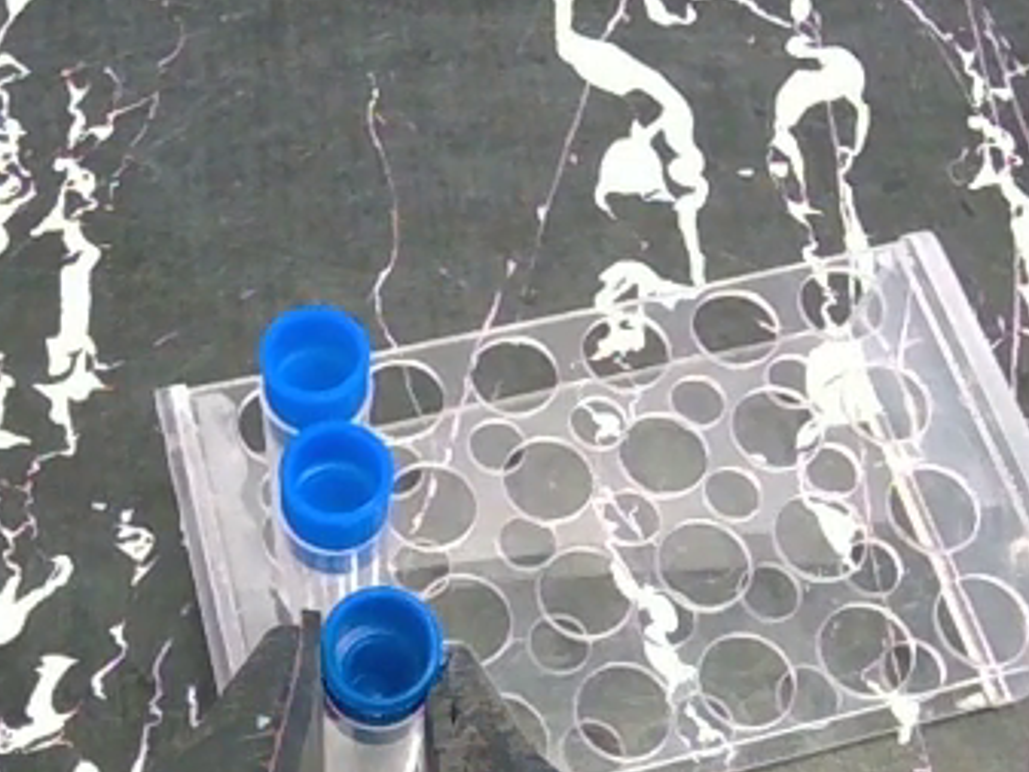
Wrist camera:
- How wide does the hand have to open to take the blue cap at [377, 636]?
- 1.3 centimeters
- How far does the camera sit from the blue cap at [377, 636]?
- 13.8 centimeters
